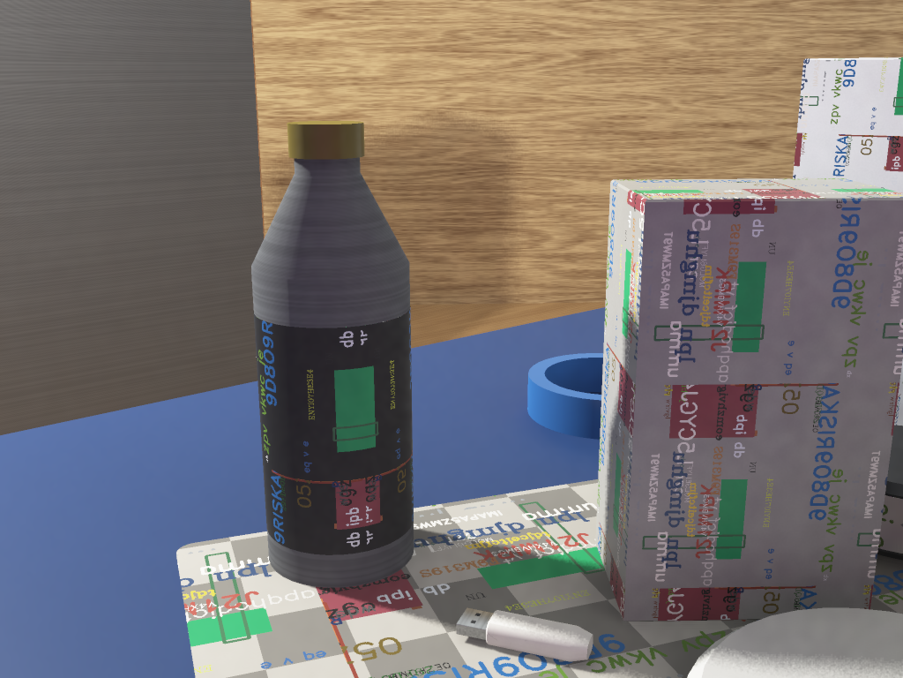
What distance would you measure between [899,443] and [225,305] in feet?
4.572

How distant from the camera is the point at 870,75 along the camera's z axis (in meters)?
0.465

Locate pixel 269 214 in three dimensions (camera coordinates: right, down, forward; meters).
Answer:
(-0.718, -0.492, 3.748)

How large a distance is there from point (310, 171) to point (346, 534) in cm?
14.6

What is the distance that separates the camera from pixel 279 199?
373.4cm

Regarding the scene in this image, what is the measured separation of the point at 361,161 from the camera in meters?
3.705

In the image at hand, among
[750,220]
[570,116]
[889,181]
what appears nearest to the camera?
[750,220]

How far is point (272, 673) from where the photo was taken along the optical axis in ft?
1.108

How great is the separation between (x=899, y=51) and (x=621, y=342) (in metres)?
3.852

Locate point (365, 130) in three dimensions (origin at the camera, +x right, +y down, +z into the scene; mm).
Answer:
(-332, -806, 3673)

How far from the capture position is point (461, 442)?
548 millimetres

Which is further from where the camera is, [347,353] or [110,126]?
[110,126]

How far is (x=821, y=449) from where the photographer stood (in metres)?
0.350

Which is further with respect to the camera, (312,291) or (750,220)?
(312,291)

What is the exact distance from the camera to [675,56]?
363.8cm

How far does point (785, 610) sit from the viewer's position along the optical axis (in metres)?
0.368
